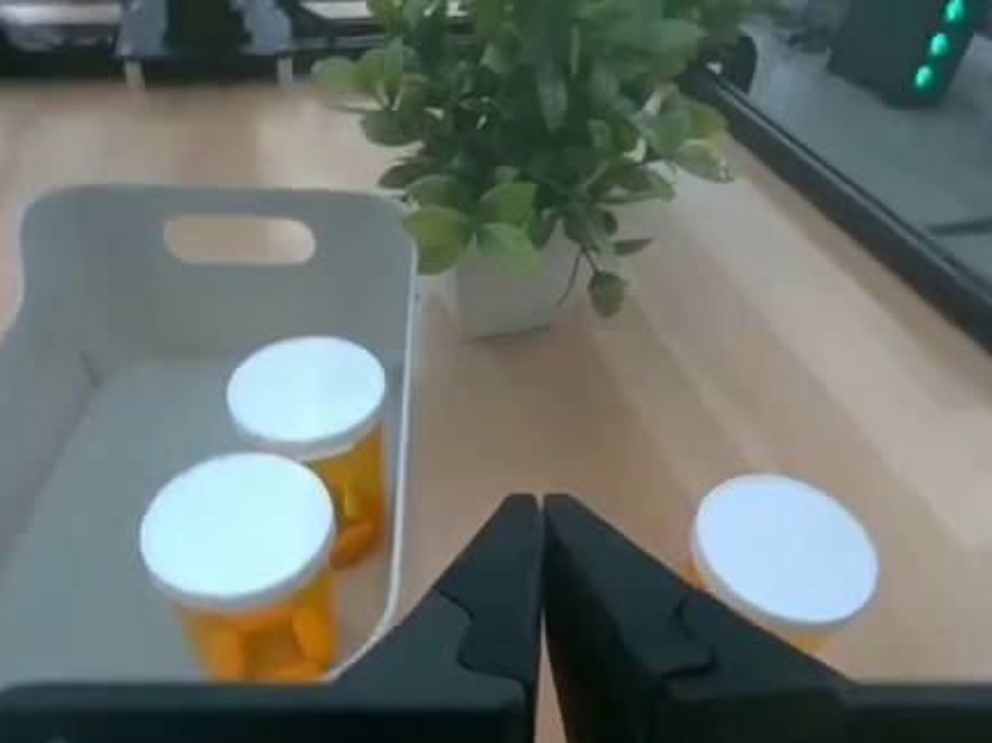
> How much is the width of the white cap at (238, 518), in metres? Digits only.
0.047
